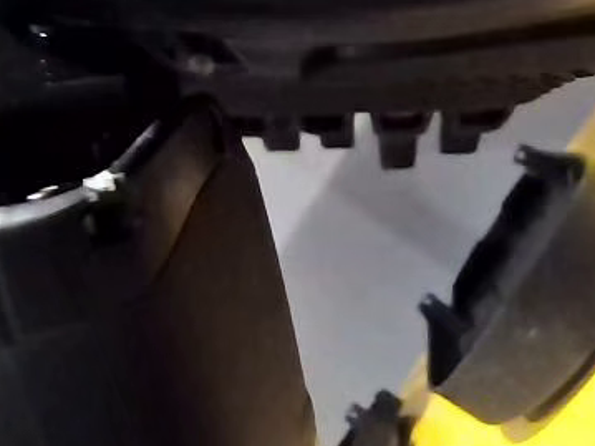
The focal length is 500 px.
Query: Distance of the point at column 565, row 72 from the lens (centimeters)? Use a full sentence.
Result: In this image, the depth of the point at column 565, row 72 is roughly 6.8cm.
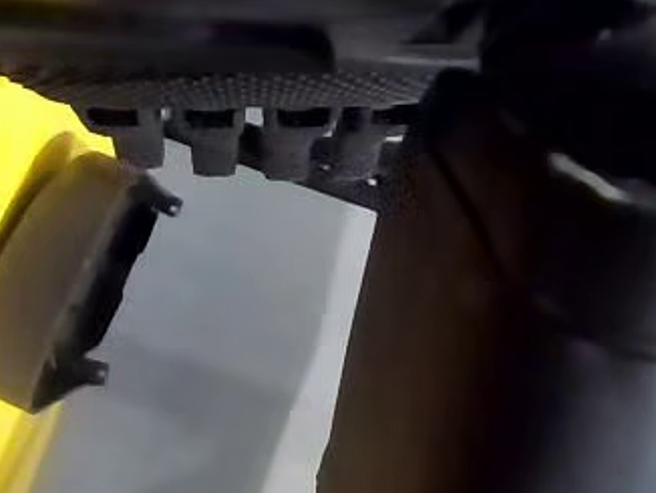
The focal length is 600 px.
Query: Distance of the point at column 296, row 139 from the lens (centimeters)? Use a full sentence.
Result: In this image, the depth of the point at column 296, row 139 is roughly 10.1cm.
